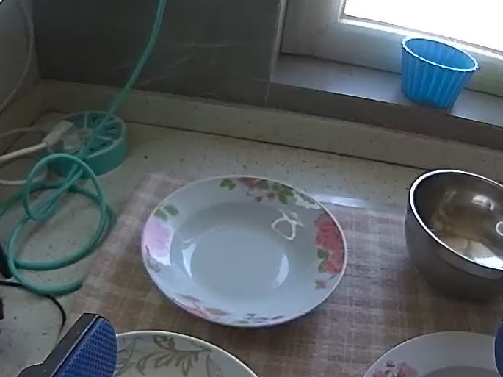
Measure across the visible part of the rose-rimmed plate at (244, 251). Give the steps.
Real size: about 17.6 cm
Edges: (142, 251), (344, 251)
Size in the image = 344 - 142 = 202 px
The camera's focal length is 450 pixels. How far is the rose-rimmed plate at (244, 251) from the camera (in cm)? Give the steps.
Distance from the camera = focal length * real size / size in the image = 450 * 17.6 / 202 = 39.2 cm
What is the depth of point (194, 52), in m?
0.568
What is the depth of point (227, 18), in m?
0.537
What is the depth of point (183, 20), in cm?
54.0
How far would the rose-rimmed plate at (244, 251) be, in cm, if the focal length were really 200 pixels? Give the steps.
Distance from the camera = focal length * real size / size in the image = 200 * 17.6 / 202 = 17.4 cm
